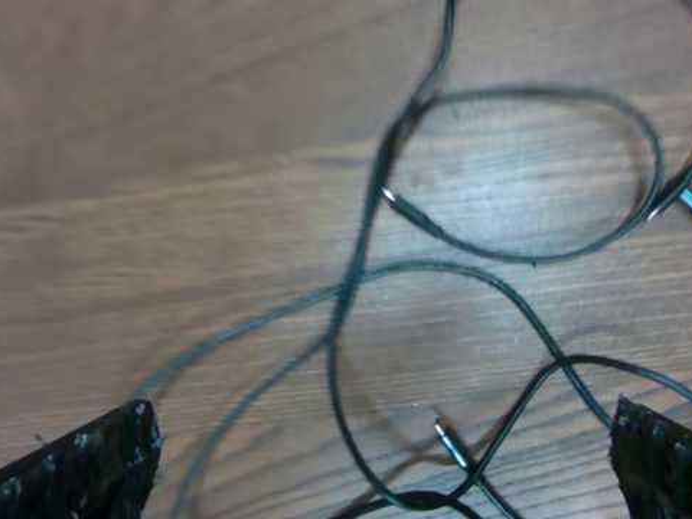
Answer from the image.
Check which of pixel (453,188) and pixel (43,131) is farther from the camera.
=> pixel (43,131)
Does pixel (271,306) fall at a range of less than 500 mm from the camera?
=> yes
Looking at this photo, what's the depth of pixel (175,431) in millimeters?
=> 302 mm
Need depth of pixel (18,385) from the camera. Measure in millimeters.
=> 326 mm
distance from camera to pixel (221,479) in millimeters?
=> 294 mm
